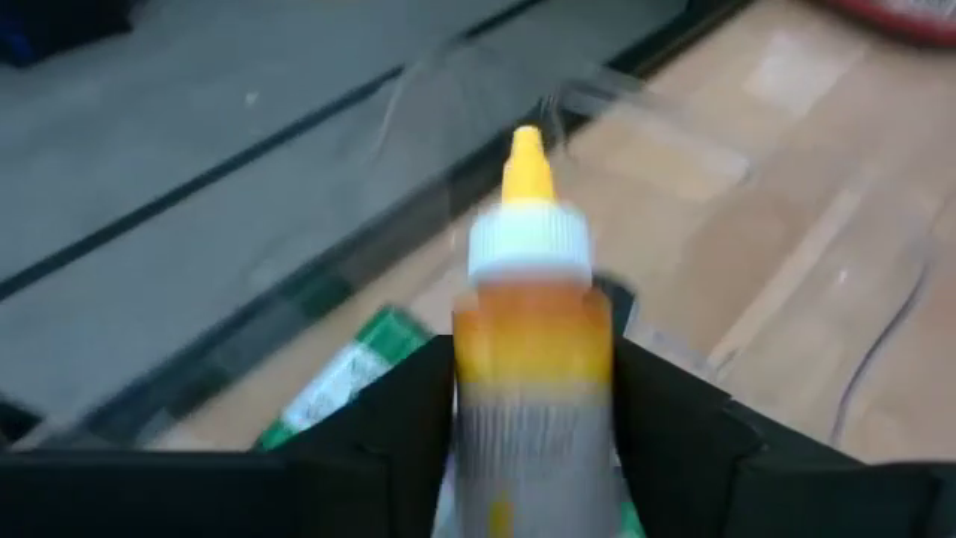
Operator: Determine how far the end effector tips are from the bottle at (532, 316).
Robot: 22 millimeters.
